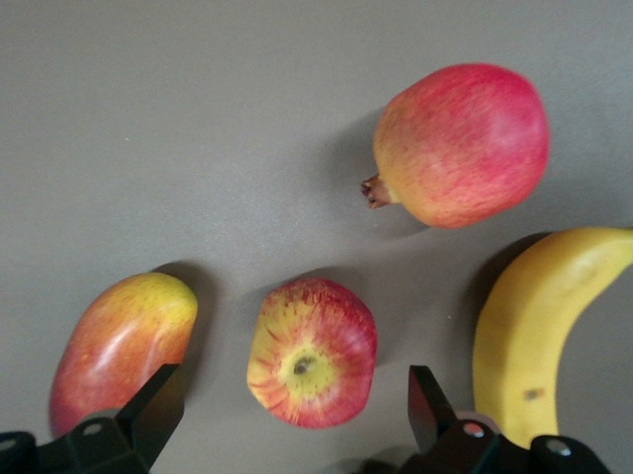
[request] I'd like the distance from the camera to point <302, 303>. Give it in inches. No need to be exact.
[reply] 7 inches
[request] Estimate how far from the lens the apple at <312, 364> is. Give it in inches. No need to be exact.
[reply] 7 inches
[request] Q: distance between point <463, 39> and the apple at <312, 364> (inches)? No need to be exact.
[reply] 8 inches
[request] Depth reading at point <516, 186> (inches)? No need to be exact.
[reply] 6 inches
